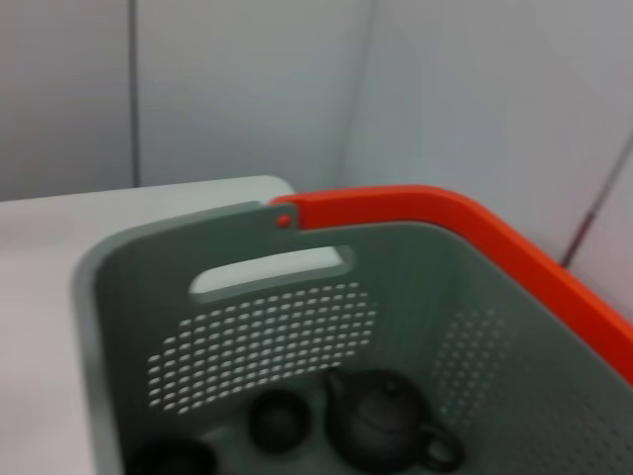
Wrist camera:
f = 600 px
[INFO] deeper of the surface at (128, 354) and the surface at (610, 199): surface at (610, 199)
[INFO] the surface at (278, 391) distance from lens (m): 0.448
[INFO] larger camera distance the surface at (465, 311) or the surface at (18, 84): surface at (18, 84)
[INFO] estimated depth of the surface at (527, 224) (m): 0.536
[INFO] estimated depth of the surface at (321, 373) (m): 0.464
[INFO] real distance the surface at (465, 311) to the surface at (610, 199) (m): 0.152
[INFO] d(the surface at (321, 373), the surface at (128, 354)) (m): 0.165
